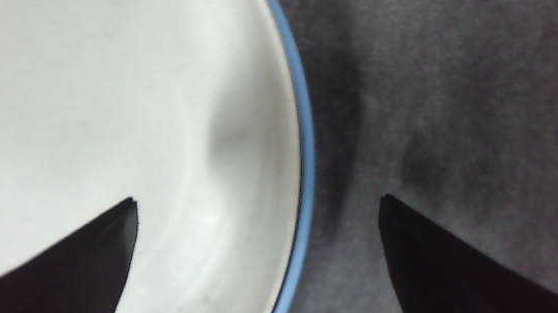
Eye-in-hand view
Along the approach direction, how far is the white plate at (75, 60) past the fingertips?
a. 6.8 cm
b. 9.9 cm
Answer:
a
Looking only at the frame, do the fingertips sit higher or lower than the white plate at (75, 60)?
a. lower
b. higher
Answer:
a
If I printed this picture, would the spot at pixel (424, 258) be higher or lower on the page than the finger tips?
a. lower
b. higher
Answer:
a
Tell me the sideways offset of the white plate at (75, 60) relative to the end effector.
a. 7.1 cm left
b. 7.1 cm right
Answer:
a
